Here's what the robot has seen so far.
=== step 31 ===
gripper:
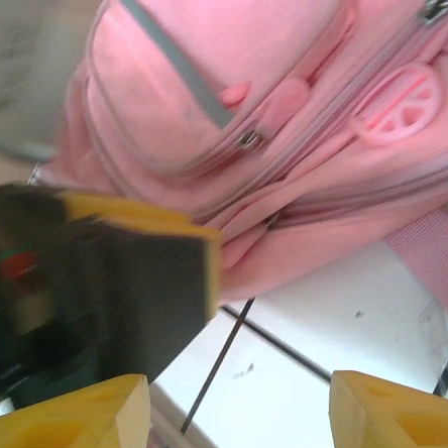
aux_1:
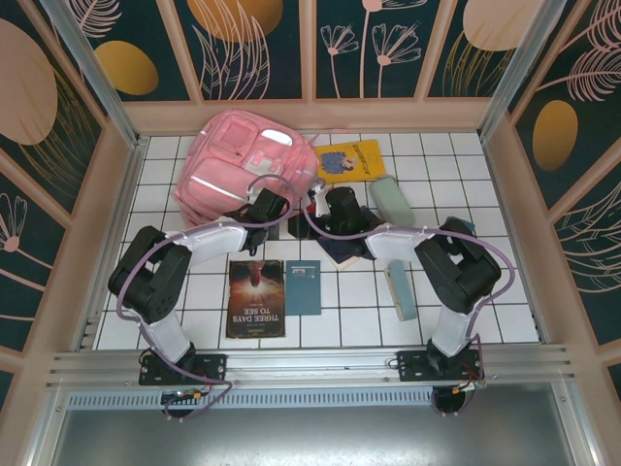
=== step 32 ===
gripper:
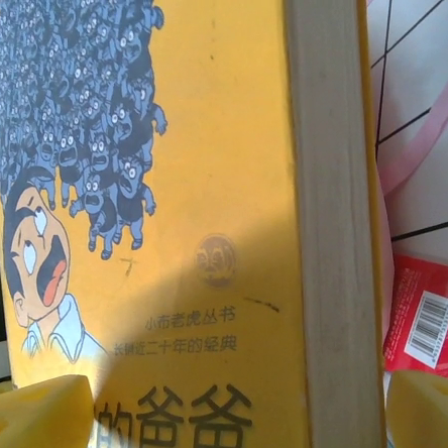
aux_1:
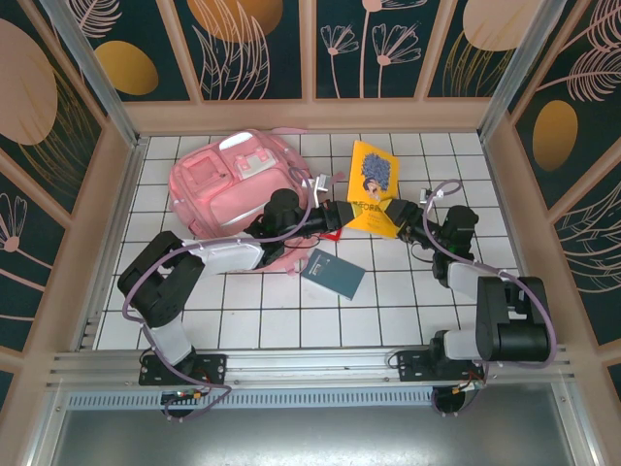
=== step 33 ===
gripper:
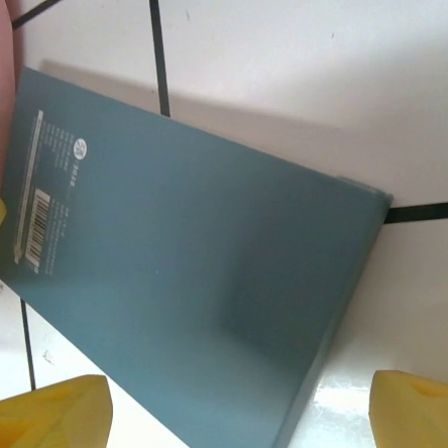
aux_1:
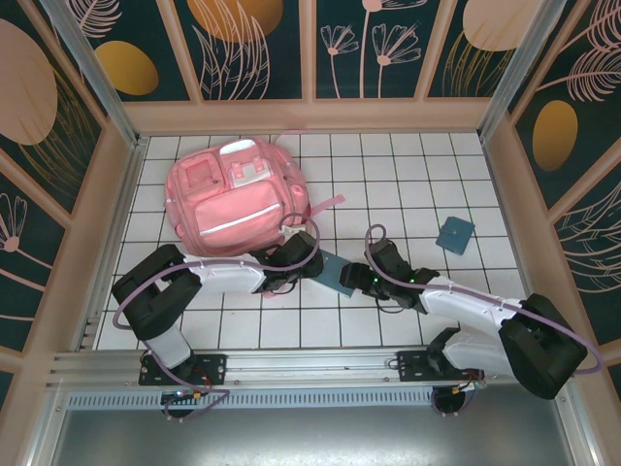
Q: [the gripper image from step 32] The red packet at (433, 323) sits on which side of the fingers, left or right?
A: right
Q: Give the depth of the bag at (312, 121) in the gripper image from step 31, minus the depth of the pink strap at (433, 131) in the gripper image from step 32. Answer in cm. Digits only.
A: -12.4
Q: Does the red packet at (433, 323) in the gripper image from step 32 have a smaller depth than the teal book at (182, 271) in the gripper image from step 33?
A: No.
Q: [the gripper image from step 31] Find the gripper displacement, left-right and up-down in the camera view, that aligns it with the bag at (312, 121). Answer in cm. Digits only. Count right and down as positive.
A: [+3.3, -4.4]
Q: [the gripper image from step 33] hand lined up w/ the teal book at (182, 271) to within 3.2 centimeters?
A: Yes.
